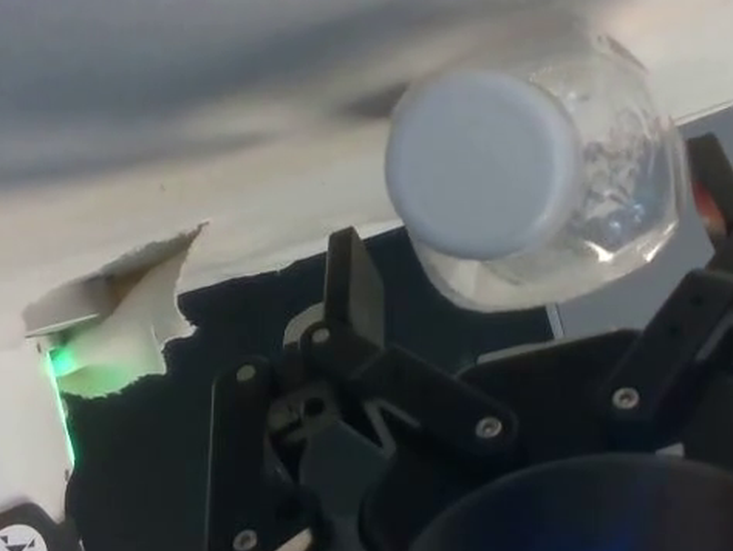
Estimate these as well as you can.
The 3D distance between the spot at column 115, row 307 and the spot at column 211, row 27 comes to 0.413 meters.
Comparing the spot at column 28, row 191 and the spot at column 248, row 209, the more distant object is the spot at column 248, row 209.
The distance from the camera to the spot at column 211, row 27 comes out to 0.142 meters.
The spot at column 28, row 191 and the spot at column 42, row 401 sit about 0.351 meters from each other.
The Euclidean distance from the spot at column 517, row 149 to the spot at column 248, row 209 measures 0.253 meters.
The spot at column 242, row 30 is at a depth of 0.148 meters.
